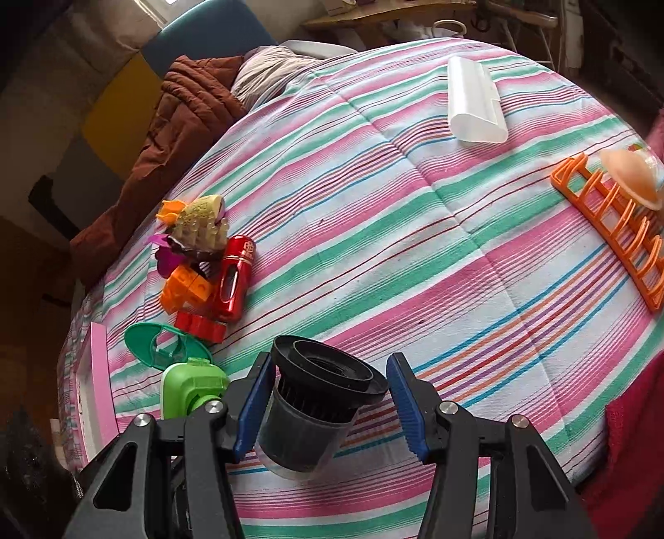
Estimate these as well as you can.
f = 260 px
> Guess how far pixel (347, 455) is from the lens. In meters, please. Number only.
0.126
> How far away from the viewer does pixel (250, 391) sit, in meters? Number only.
0.087
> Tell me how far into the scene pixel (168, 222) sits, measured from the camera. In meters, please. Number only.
0.295
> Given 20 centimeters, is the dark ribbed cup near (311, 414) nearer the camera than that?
yes
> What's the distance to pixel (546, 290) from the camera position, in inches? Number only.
4.4
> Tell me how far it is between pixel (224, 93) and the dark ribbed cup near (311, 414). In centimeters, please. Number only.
51.6
